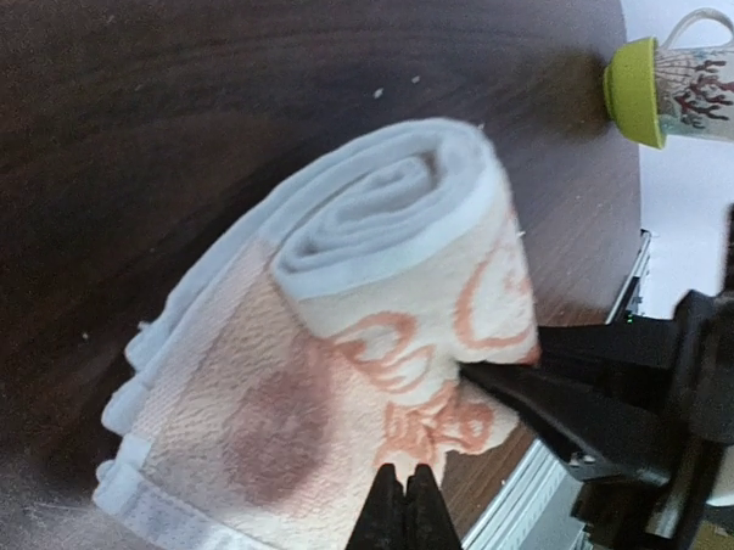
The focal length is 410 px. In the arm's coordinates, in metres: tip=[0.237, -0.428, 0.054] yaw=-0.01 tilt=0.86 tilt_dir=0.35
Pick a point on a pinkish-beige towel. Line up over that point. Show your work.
Pinkish-beige towel: pixel (296, 362)
Going straight down, the gripper lands at: (338, 444)
Offset right in the image: about -0.009 m
Offset up in the image: about 0.028 m
Image right, in the arm's axes = (cos(yaw), sin(yaw)) = (cos(-0.01), sin(-0.01)) = (1.000, -0.010)
Image up, in the arm's axes = (-sin(yaw), cos(yaw)) = (0.010, 1.000)
Move = offset right * image right + offset up * image up = -0.009 * (1.000, -0.010) + 0.028 * (0.010, 1.000) = (-0.009, 0.028) m
Target = tip + move = (0.237, -0.428) + (-0.009, 0.028) = (0.228, -0.400) m
Length of the move = sqrt((-0.009)^2 + 0.028^2) = 0.029 m
Lined up already (within 0.02 m)? 0.029 >= 0.02, so no
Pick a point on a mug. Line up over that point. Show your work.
Mug: pixel (707, 87)
Going straight down, the gripper lands at: (338, 444)
Offset right in the image: about 0.307 m
Offset up in the image: about 0.177 m
Image right, in the arm's axes = (cos(yaw), sin(yaw)) = (cos(-0.01), sin(-0.01)) = (1.000, -0.010)
Image up, in the arm's axes = (-sin(yaw), cos(yaw)) = (0.010, 1.000)
Move = offset right * image right + offset up * image up = 0.307 * (1.000, -0.010) + 0.177 * (0.010, 1.000) = (0.309, 0.174) m
Target = tip + move = (0.237, -0.428) + (0.309, 0.174) = (0.546, -0.254) m
Length of the move = sqrt(0.309^2 + 0.174^2) = 0.355 m
Lined up already (within 0.02 m)? 0.355 >= 0.02, so no
